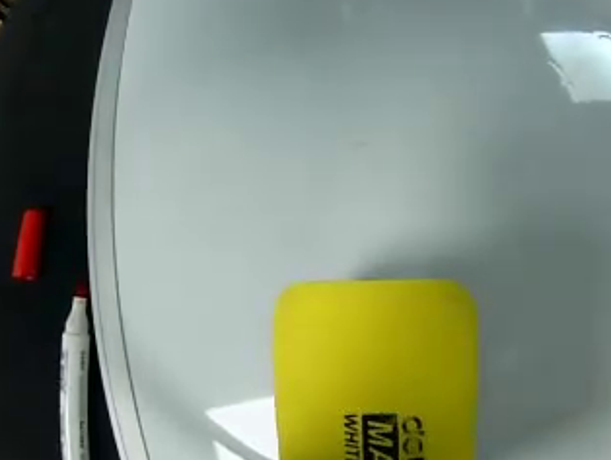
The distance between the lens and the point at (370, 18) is 18.6 cm.
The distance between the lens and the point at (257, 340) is 15.7 cm.
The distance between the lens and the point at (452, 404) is 7.7 cm.
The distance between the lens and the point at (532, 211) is 14.6 cm.
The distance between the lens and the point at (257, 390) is 15.2 cm.
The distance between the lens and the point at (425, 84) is 17.0 cm.
